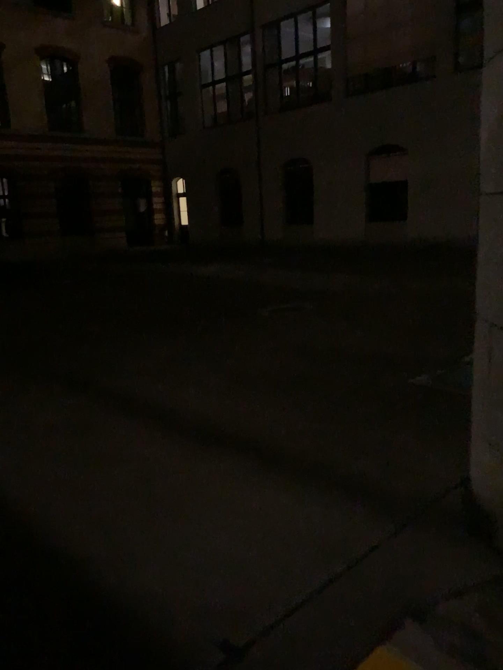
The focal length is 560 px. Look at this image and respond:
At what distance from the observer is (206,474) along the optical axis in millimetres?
3201

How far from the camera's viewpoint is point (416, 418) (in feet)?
12.3

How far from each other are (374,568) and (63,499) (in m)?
1.71

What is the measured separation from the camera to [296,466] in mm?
3221

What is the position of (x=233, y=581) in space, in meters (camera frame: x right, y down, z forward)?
(-0.07, 1.01, 2.22)

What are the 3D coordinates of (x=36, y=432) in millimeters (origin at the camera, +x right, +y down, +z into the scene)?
(-1564, 764, 4082)

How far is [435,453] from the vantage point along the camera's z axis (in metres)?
3.22

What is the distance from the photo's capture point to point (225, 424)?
3.98 meters

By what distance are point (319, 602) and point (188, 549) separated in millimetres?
655

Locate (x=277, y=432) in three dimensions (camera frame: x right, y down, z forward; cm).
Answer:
(18, 70, 376)

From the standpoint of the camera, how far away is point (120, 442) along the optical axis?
377 centimetres

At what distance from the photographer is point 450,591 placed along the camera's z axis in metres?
2.08

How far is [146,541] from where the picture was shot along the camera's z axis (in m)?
2.55

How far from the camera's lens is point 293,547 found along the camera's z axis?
242 centimetres
